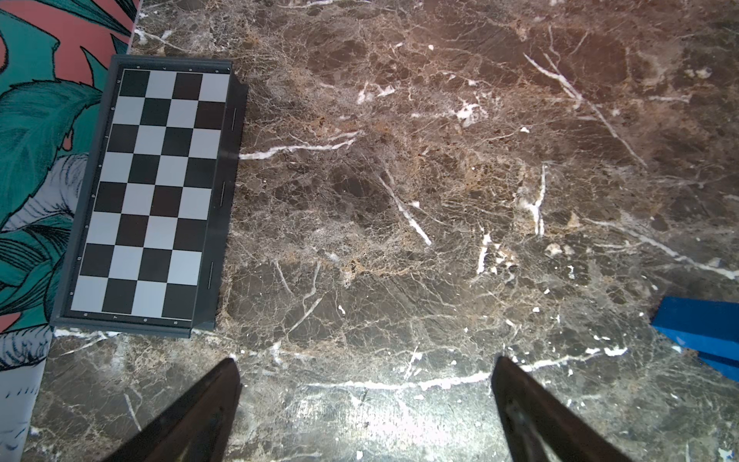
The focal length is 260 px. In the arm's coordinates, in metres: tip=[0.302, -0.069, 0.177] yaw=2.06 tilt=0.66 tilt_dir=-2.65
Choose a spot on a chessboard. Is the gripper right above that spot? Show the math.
Chessboard: pixel (147, 243)
Going straight down, the gripper lands at: (363, 312)
Error right in the picture ≈ -0.194 m
Error up in the picture ≈ 0.060 m
Picture right, in the arm's axes = (cos(yaw), sin(yaw)) = (cos(2.06), sin(2.06)) = (-0.470, 0.883)
Picture up, in the arm's axes = (-sin(yaw), cos(yaw)) = (-0.883, -0.470)
Move = error right * picture right + error up * picture up = -0.194 * (-0.470, 0.883) + 0.060 * (-0.883, -0.470) = (0.038, -0.200) m
New position = tip + move = (0.302, -0.069) + (0.038, -0.200) = (0.340, -0.269) m
Length of the move = sqrt(0.038^2 + (-0.200)^2) = 0.204 m
Lined up (within 0.02 m)? 0.204 >= 0.02, so no
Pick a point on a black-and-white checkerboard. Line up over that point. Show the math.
Black-and-white checkerboard: pixel (139, 268)
Going straight down, the gripper lands at: (363, 312)
Error right in the picture ≈ -0.199 m
Error up in the picture ≈ 0.040 m
Picture right, in the arm's axes = (cos(yaw), sin(yaw)) = (cos(2.06), sin(2.06)) = (-0.470, 0.883)
Picture up, in the arm's axes = (-sin(yaw), cos(yaw)) = (-0.883, -0.470)
Move = error right * picture right + error up * picture up = -0.199 * (-0.470, 0.883) + 0.040 * (-0.883, -0.470) = (0.058, -0.195) m
New position = tip + move = (0.302, -0.069) + (0.058, -0.195) = (0.360, -0.264) m
Length of the move = sqrt(0.058^2 + (-0.195)^2) = 0.203 m
Already lined up (within 0.02 m)? 0.203 >= 0.02, so no
